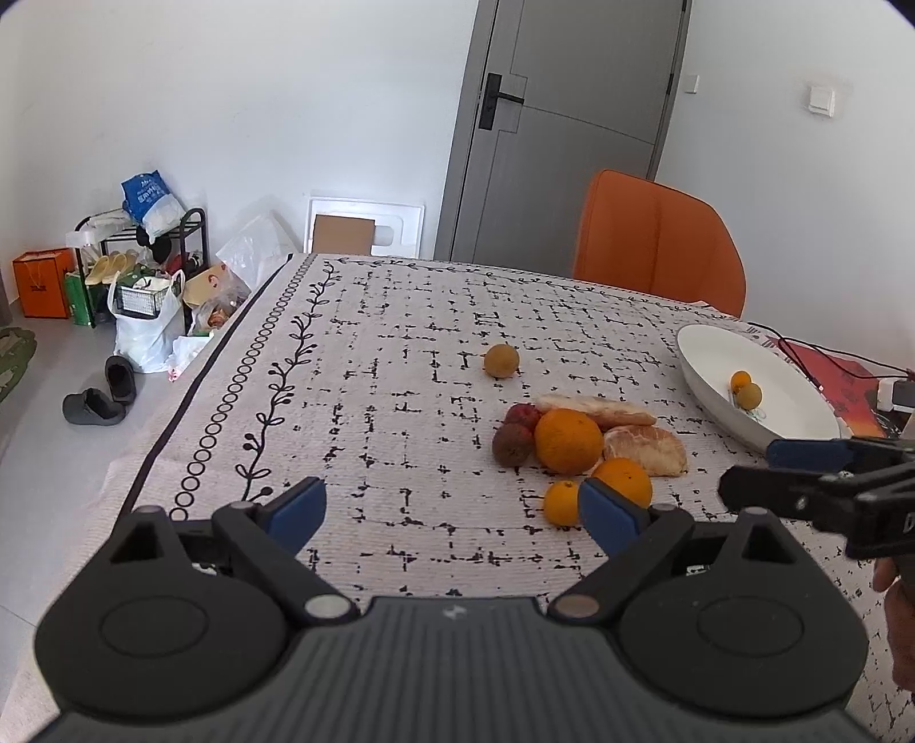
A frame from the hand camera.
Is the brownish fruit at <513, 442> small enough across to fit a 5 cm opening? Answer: Yep.
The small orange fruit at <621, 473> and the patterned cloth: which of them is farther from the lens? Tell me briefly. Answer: Probably the patterned cloth.
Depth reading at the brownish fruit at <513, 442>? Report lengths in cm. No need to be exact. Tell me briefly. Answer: I'd say 24 cm.
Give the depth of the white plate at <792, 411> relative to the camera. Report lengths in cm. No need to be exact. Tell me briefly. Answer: Roughly 35 cm.
